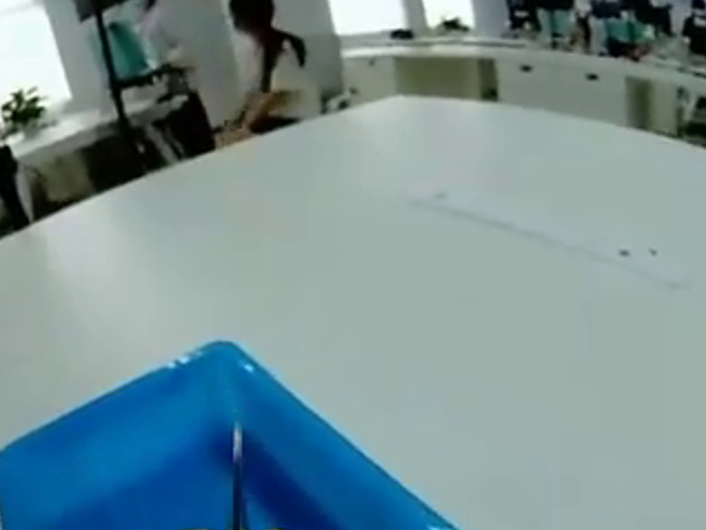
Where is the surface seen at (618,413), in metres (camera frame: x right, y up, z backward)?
(0.147, -0.072, -0.213)

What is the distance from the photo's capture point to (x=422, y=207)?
0.47 meters

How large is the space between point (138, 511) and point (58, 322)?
0.23 m

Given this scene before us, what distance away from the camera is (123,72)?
5.148 ft

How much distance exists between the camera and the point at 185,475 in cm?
19.2

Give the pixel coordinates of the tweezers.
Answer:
(236, 495)

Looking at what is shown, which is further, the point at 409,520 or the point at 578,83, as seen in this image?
the point at 578,83

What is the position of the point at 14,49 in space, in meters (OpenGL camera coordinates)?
(-2.788, 2.025, -3.008)

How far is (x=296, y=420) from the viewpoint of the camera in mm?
164

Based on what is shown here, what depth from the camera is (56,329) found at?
1.046 feet

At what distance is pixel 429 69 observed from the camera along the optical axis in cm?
309.8

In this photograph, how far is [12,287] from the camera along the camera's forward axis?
15.75 inches

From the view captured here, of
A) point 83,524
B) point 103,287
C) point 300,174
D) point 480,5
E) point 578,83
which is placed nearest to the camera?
point 83,524

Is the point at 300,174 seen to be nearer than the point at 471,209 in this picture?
No

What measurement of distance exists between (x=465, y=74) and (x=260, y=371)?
3.64 m

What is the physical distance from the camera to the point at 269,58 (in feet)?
6.40

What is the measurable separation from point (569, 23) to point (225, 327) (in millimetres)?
5662

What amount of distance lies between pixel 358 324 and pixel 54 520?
211 millimetres
